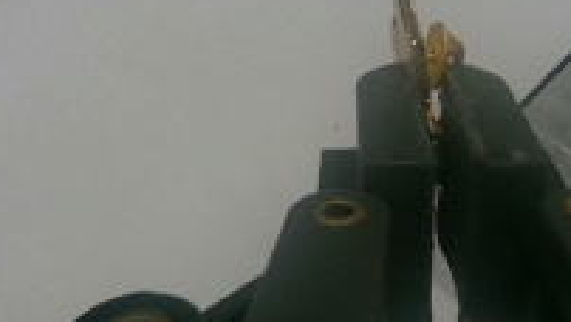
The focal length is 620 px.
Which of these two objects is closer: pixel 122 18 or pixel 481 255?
pixel 481 255

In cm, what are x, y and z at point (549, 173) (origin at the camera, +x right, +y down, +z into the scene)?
(3.4, 0.2, 7.4)

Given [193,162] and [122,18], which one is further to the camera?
[122,18]

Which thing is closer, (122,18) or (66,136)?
(66,136)

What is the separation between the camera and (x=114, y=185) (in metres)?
0.224

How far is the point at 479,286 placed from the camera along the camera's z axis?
0.260ft

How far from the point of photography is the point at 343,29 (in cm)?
24.0

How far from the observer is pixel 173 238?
8.12 inches

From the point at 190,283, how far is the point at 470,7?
0.472 ft

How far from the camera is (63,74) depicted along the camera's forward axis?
0.858ft

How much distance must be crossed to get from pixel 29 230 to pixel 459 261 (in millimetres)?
177

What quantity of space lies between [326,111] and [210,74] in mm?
51

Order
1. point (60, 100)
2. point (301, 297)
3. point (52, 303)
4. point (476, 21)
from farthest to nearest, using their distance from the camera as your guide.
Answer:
point (60, 100) > point (476, 21) > point (52, 303) > point (301, 297)

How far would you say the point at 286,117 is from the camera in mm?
222

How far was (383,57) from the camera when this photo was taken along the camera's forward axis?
0.227 metres

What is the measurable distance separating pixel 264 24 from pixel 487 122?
17.9 centimetres

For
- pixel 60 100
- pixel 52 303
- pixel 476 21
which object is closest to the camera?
pixel 52 303

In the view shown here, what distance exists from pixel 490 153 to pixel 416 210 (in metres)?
0.012

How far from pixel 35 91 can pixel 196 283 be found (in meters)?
0.116

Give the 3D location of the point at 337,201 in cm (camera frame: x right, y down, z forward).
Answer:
(0.7, 0.5, 7.8)

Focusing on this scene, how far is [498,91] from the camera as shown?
92mm

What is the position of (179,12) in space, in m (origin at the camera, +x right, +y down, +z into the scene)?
(-0.044, -0.063, 0.267)

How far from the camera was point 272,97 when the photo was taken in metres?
0.229
